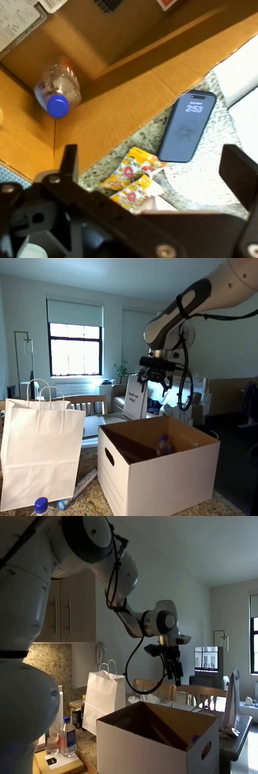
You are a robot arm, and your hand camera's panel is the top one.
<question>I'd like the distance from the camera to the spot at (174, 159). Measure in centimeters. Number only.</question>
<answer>51.4</answer>
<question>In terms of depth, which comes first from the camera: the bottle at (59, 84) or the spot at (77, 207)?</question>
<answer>spot at (77, 207)</answer>
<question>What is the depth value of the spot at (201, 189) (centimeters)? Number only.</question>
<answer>59.8</answer>
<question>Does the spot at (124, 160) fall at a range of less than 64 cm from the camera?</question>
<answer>Yes.</answer>
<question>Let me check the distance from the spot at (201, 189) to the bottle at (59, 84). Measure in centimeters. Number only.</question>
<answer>39.3</answer>
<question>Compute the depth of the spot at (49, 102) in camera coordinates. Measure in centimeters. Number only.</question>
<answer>35.4</answer>
